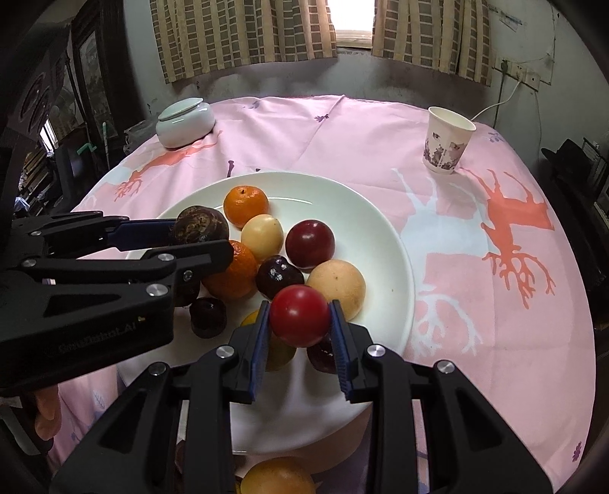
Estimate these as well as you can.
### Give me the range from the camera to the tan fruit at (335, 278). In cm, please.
15.3cm.

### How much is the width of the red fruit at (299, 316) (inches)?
1.1in.

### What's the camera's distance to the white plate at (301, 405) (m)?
0.125m.

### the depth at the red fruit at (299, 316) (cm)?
9.8cm.

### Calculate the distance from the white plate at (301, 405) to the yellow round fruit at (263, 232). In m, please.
0.131m.

